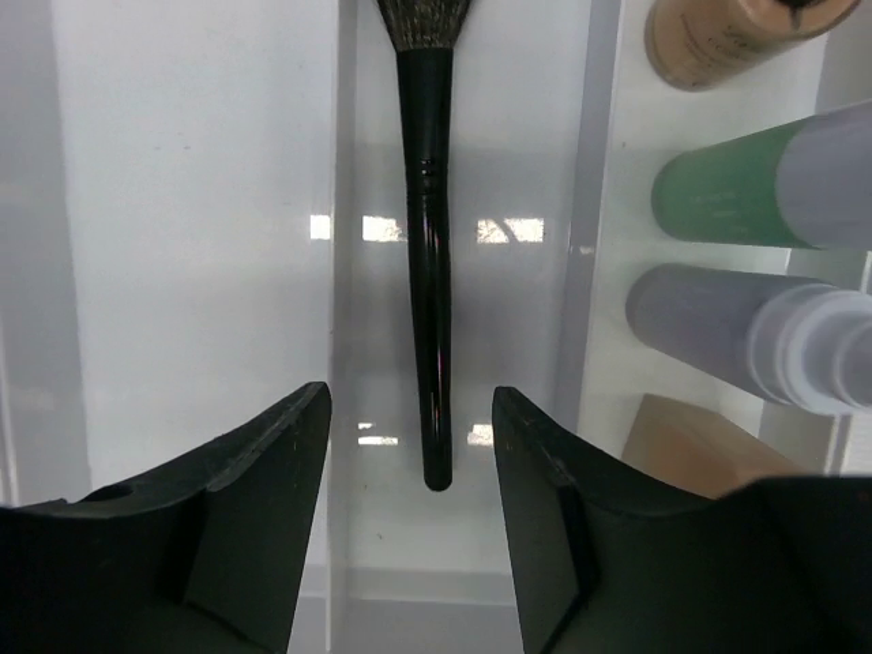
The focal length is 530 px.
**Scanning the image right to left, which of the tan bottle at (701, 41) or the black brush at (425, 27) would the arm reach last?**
The black brush.

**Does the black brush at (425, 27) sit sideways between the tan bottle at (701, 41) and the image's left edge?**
Yes.

